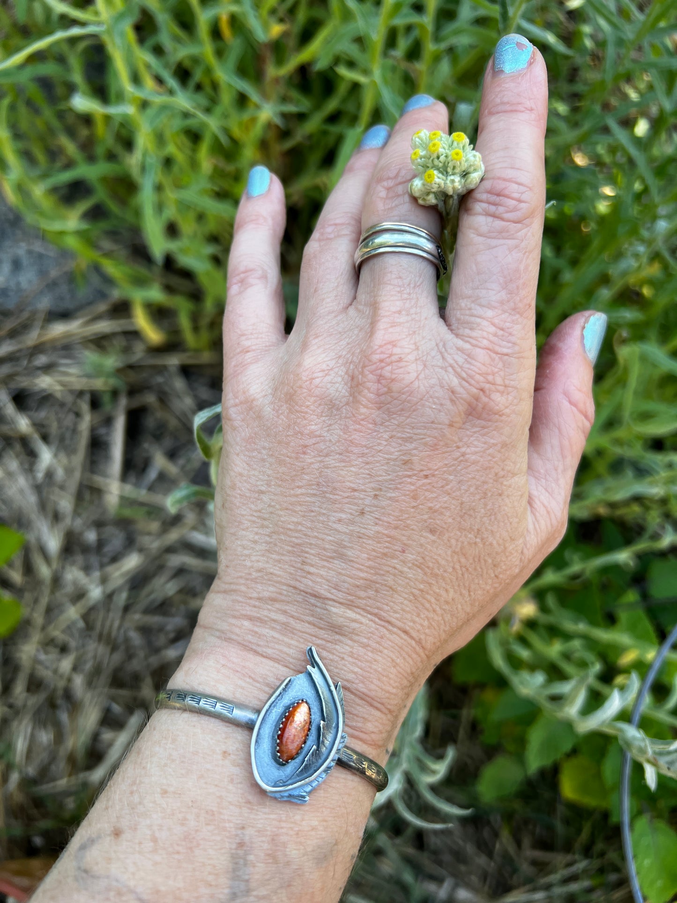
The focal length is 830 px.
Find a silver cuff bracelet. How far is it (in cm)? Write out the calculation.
Pixel: (291, 732)
Edges: (162, 691), (384, 768)
Span in pixels = sqrt((384 - 162)^2 + (768 - 691)^2) = 235 px
Real span ≈ 5.7 cm
Depth = focal length * real span / span in pixels = 830 * 5.7 / 235 = 20.1 cm
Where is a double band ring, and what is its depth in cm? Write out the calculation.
Pixel: (400, 244)
Edges: (359, 239), (442, 249)
Span in pixels = sqrt((442 - 359)^2 + (249 - 239)^2) = 84 px
Real span ≈ 2.1 cm
Depth = focal length * real span / span in pixels = 830 * 2.1 / 84 = 20.8 cm
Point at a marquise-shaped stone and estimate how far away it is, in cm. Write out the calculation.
Pixel: (293, 731)
Edges: (283, 761), (303, 699)
Span in pixels = sqrt((303 - 283)^2 + (761 - 699)^2) = 65 px
Real span ≈ 1.6 cm
Depth = focal length * real span / span in pixels = 830 * 1.6 / 65 = 20.4 cm
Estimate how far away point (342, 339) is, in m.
0.220
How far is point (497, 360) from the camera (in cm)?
20.5
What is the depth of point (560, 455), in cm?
22.3
